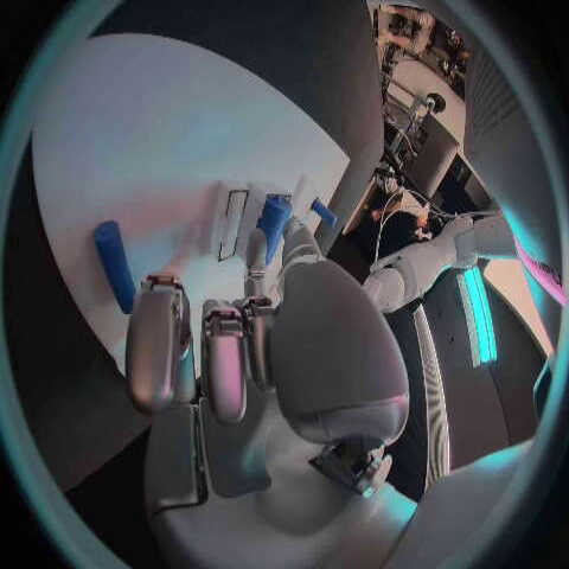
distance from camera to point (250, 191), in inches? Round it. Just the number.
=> 5
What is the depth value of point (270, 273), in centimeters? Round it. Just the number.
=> 28
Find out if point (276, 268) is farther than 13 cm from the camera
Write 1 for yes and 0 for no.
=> 1
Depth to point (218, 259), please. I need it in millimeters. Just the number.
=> 134
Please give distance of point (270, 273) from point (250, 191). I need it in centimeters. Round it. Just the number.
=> 17
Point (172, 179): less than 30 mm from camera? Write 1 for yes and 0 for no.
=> 0
